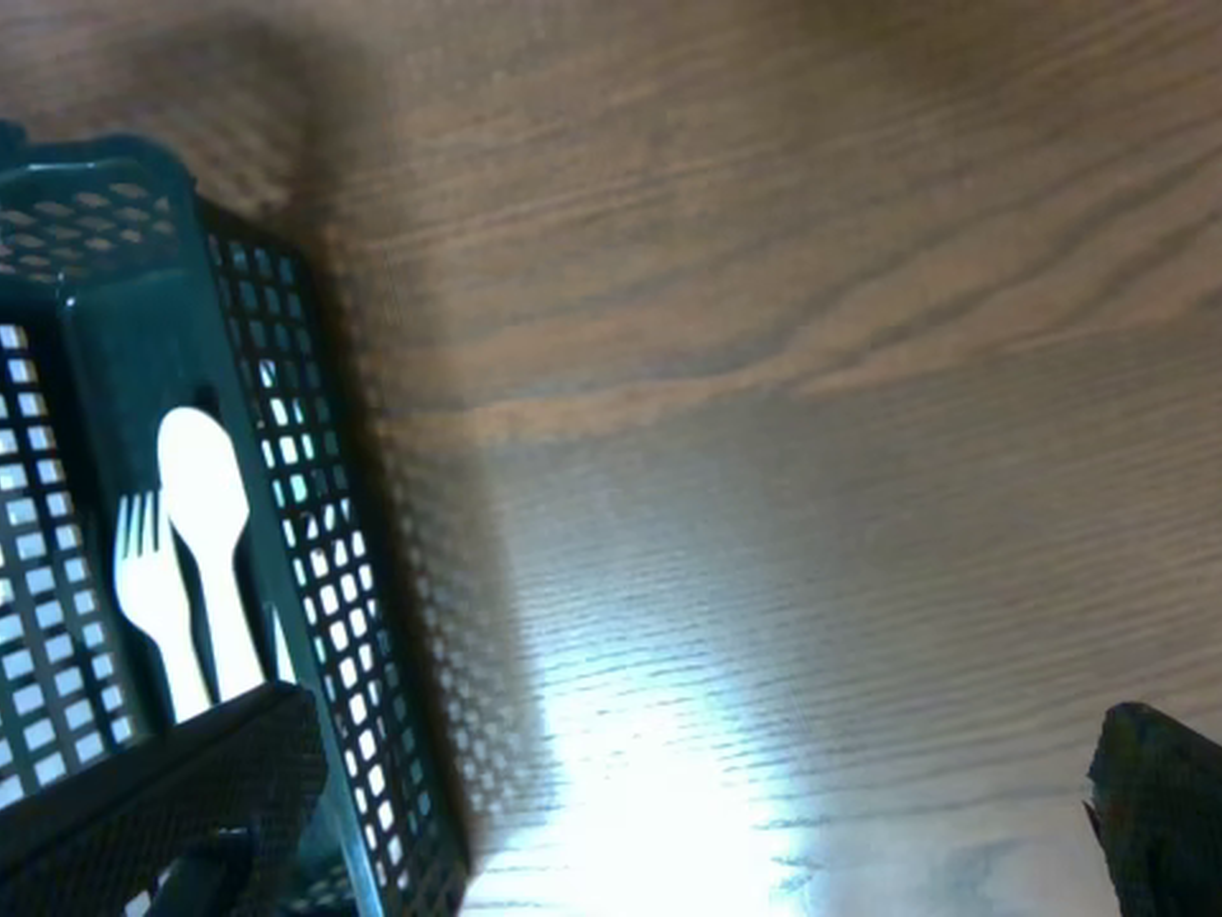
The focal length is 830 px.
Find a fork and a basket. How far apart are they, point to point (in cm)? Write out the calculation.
Fork: pixel (151, 587), depth ≈ 30.9 cm
Basket: pixel (100, 304), depth ≈ 30.7 cm
Gap in the image plane ≈ 10.8 cm
Depth gap = 30.9 − 30.7 = 0.2 cm
Straight-line distance = √(gap in the image plane² + depth gap²) = √(10.8² + 0.2²) = 10.8 cm
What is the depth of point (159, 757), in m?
0.076
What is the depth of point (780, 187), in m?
0.291
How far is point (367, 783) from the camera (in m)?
0.258
